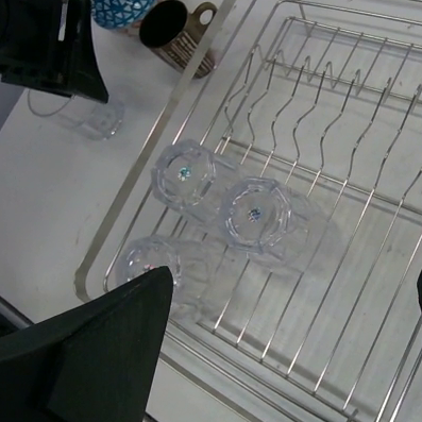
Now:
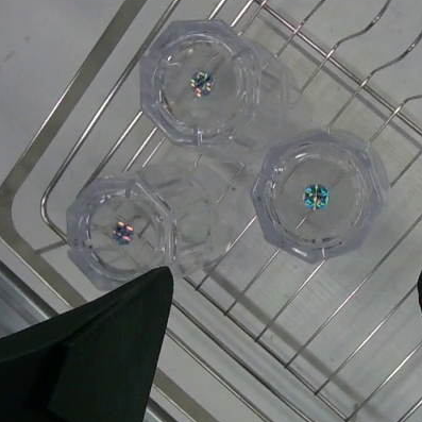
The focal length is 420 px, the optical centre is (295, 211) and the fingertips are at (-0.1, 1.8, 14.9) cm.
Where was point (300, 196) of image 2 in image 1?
[247, 217]
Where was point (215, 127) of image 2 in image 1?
[194, 195]
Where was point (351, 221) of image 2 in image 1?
[277, 221]
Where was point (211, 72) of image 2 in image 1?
[188, 166]
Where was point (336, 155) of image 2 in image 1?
[262, 188]
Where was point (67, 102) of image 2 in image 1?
[115, 207]
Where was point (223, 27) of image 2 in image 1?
[189, 140]
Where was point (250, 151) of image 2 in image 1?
[218, 206]
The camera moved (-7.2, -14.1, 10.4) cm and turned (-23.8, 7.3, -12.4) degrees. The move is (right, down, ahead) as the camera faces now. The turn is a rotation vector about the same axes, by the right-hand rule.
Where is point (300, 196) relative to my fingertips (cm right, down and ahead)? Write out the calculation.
Same point in image 1: (247, 217)
Lens distortion: small
With the camera's turn undone = (247, 217) rotated by (23.8, -7.3, 12.4) degrees = (205, 13)
Shift in y = 13 - 196 = -183 px
Pixels from centre = 13 - 211 = -198 px
Depth = (focal length * move down - pixels from centre * move ahead) / shift = (420 * (-14.1) - (-198) * 10.4) / (-183) = (-5922 - (-2059.2)) / (-183) = -3862.8 / (-183) = 21.1 cm
Right of the camera = (x - centre x) * depth / focal length = (300 - 295) * 21.1 / 420 = 0.3 cm
Down from the camera = (y - centre y) * depth / focal length = (196 - 211) * 21.1 / 420 = -0.8 cm
Offset = (right, down, depth) - fingertips = (0.3, -0.8, 21.1) - (-0.1, 1.8, 14.9) = (0.4, -2.6, 6.2) cm
Would closing now pinch that exact spot? no
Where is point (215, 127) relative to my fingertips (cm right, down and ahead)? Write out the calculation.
Same point in image 1: (194, 195)
Lens distortion: small
With the camera's turn undone = (194, 195) rotated by (23.8, -7.3, 12.4) degrees = (146, -31)
Shift in y = -31 - 127 = -158 px
Pixels from centre = -31 - 211 = -242 px
Depth = (focal length * move down - pixels from centre * move ahead) / shift = (420 * (-14.1) - (-242) * 10.4) / (-158) = (-5922 - (-2516.8)) / (-158) = -3405.2 / (-158) = 21.6 cm
Right of the camera = (x - centre x) * depth / focal length = (215 - 295) * 21.6 / 420 = -4.1 cm
Down from the camera = (y - centre y) * depth / focal length = (127 - 211) * 21.6 / 420 = -4.3 cm
Offset = (right, down, depth) - fingertips = (-4.1, -4.3, 21.6) - (-0.1, 1.8, 14.9) = (-4.0, -6.1, 6.7) cm
Would closing now pinch that exact spot? no
